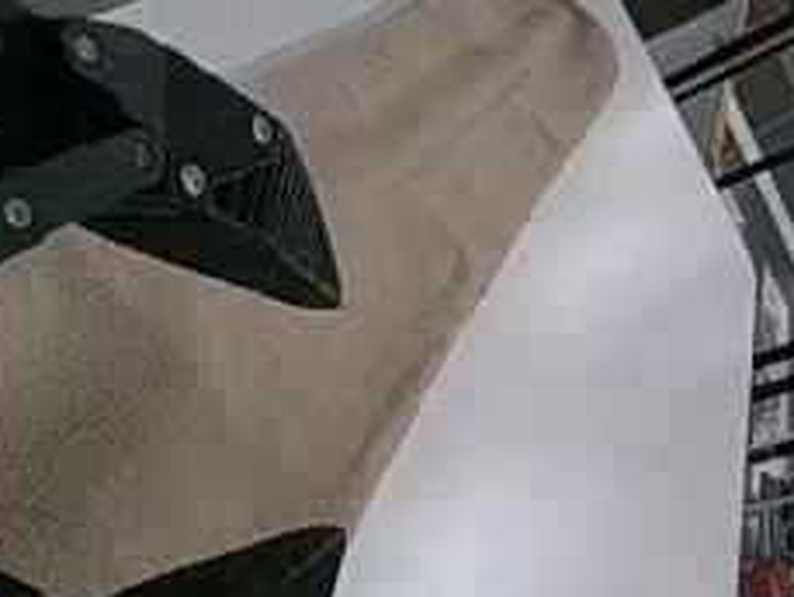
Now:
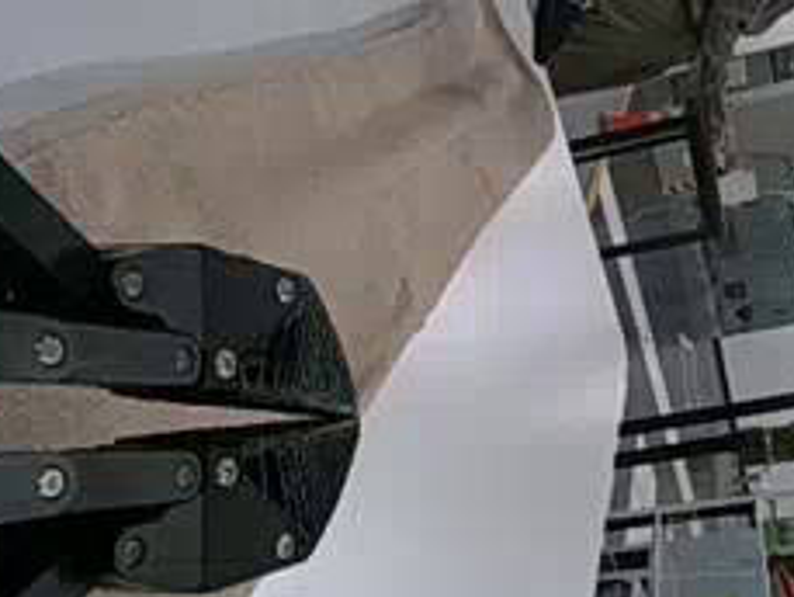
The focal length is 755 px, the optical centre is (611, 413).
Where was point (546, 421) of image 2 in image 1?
[666, 341]
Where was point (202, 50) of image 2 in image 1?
[273, 52]
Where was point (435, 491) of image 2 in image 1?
[553, 410]
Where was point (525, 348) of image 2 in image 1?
[633, 274]
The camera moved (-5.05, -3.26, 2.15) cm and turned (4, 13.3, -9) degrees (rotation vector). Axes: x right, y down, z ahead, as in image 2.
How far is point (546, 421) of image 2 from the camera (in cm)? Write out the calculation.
Match in image 1: (666, 341)
Lens distortion: small
Corrected for the turn = (666, 341) rotated by (-4, -13.3, 9) degrees = (497, 389)
Parallax in x = 497 - 546 = -49 px
Pixels from centre = 497 - 611 = -114 px
Depth = (focal length * move right - pixels from centre * move ahead) / parallax = (755 * (-5.05) - (-114) * 2.15) / (-49) = (-3812.75 - (-245.1)) / (-49) = -3567.65 / (-49) = 72.8 cm
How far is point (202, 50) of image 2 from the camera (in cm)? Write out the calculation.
Match in image 1: (273, 52)
Lens distortion: small
Corrected for the turn = (273, 52) rotated by (-4, -13.3, 9) degrees = (119, 5)
Parallax in x = 119 - 202 = -83 px
Pixels from centre = 119 - 611 = -492 px
Depth = (focal length * move right - pixels from centre * move ahead) / parallax = (755 * (-5.05) - (-492) * 2.15) / (-83) = (-3812.75 - (-1057.8)) / (-83) = -2754.95 / (-83) = 33.2 cm
